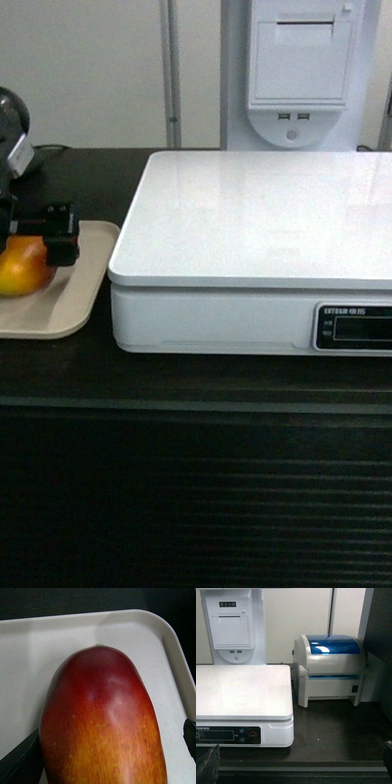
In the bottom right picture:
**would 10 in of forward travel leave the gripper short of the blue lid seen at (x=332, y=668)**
Yes

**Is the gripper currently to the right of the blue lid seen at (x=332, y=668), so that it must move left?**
No

